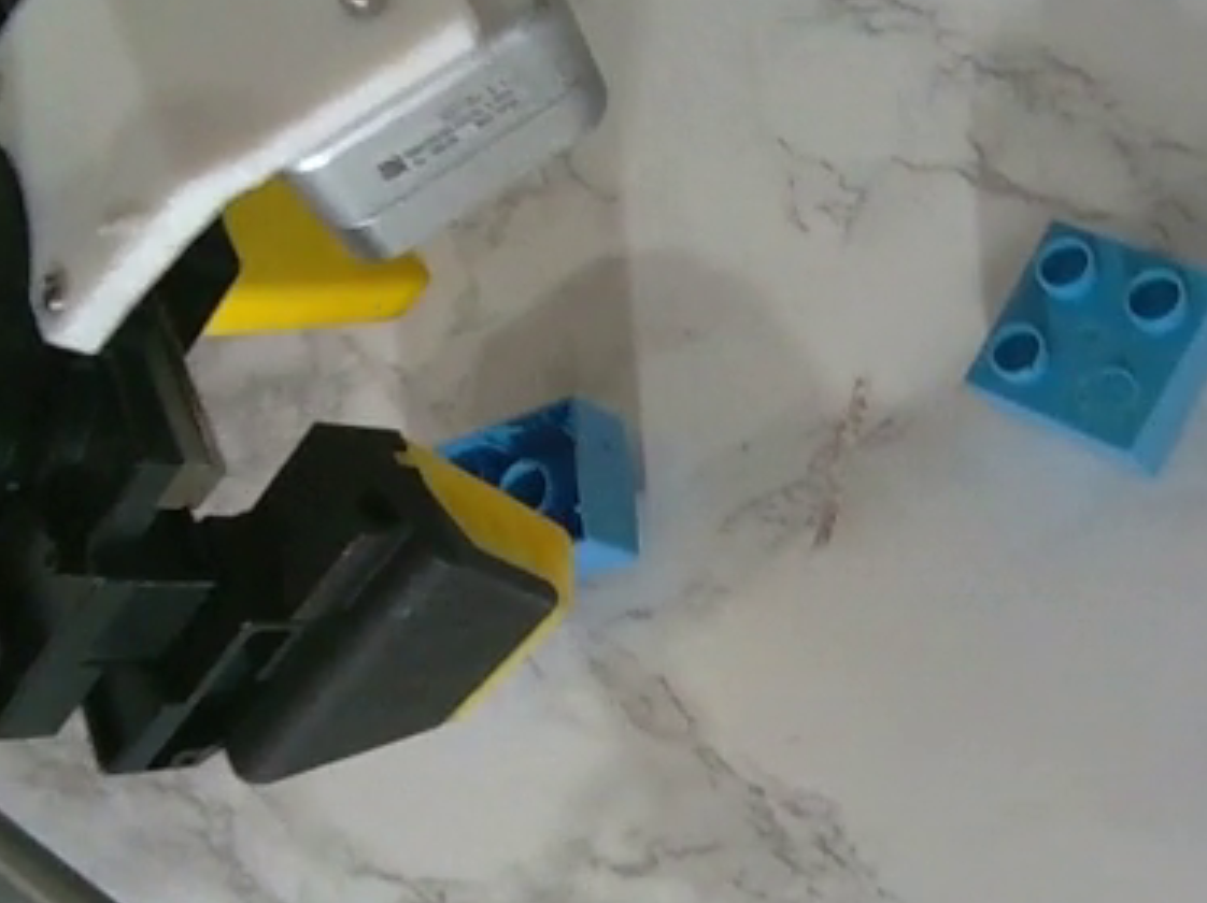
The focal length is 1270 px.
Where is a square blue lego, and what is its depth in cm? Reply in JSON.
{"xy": [1102, 349], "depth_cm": 20.6}
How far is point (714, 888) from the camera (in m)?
0.244
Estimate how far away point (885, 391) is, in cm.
24.6
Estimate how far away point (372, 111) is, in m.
0.149
